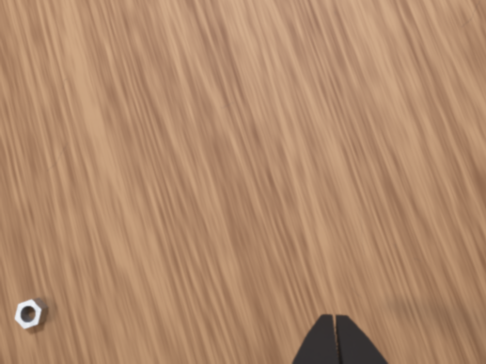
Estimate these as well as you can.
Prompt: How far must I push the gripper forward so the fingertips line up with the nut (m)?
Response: about 0.028 m

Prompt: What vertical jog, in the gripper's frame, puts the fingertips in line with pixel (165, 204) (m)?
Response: up by 0.032 m

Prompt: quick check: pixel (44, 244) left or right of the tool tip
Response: left

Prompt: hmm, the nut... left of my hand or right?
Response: left

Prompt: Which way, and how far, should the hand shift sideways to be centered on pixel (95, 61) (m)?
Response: left by 0.099 m

